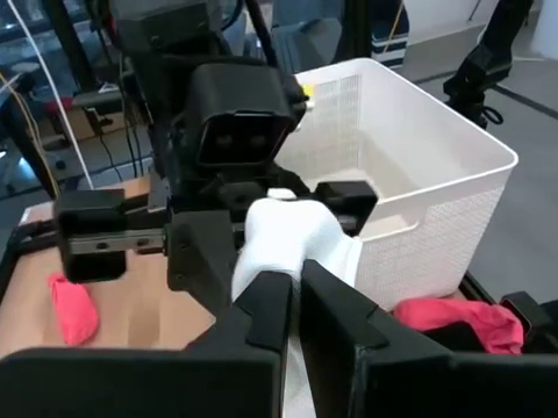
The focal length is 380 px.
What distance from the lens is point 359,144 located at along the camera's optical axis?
737 millimetres

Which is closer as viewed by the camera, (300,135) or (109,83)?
(300,135)

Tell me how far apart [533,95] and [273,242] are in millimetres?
3018

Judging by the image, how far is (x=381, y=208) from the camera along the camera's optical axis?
0.363 meters

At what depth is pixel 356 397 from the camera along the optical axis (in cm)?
5.8

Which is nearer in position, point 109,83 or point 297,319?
point 297,319

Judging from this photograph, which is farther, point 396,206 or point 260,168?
point 396,206

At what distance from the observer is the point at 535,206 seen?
1.793m

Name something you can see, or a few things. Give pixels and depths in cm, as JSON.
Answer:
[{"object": "white garment", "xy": [281, 235], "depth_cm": 10.3}]

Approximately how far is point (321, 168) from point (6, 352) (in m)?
0.620

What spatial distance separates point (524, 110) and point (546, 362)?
2.877m

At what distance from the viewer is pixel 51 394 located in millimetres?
34

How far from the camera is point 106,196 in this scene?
0.185m

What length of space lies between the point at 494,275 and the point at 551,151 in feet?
3.213

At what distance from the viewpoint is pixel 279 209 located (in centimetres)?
11.4

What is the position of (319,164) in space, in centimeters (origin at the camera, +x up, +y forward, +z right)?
(8.5, 72.8, 7.4)

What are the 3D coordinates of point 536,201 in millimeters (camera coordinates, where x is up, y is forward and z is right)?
(34, 1812, 1172)

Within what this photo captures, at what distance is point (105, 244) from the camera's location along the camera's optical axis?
19.4 cm
